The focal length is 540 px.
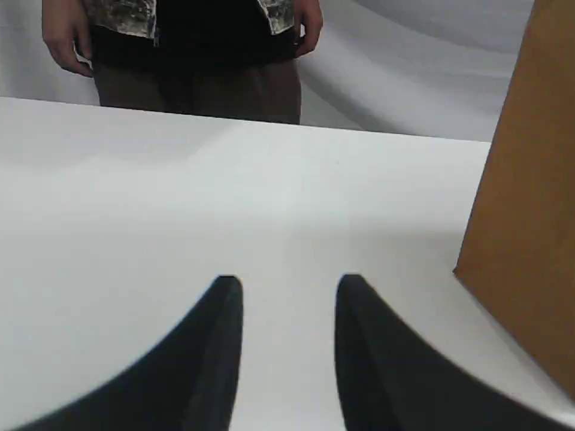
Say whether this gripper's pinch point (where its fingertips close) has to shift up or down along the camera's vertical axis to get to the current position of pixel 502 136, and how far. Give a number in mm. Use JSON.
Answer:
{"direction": "up", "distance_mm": 78}

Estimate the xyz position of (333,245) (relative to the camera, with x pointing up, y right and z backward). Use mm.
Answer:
(-26, 40, -472)

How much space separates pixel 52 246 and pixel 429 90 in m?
1.061

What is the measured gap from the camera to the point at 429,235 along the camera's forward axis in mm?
494

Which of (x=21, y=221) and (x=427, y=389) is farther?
(x=21, y=221)

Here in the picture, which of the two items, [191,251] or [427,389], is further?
[191,251]

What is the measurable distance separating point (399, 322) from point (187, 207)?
43.1 centimetres

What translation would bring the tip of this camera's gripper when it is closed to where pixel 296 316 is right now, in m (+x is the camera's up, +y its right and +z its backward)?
(-0.050, 0.006, -0.272)

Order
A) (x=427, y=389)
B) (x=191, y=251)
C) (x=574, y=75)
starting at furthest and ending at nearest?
1. (x=191, y=251)
2. (x=574, y=75)
3. (x=427, y=389)

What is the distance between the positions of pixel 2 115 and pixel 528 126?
1.960 ft

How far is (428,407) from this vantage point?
0.068 m

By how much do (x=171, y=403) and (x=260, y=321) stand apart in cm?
32.4

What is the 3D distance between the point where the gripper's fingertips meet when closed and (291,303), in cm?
28.6

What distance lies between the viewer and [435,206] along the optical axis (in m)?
0.541

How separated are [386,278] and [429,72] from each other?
38.02 inches

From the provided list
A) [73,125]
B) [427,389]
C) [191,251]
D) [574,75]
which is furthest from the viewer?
[73,125]

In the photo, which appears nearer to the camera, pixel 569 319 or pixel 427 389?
pixel 427 389

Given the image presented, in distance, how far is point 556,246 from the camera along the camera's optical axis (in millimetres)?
348

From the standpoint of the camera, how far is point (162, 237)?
46.7 cm

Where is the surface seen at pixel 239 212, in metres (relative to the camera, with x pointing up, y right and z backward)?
(0.003, -0.045, -0.508)

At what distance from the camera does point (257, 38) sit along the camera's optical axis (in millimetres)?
823

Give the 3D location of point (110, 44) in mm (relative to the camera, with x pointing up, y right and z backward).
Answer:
(261, -270, -811)

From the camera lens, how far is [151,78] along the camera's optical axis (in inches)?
33.30

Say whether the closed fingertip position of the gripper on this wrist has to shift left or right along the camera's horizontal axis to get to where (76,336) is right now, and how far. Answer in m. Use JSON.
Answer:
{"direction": "left", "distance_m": 0.142}

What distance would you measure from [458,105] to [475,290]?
0.980m

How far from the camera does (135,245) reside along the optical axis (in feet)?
1.491

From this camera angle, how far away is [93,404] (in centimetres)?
6.9
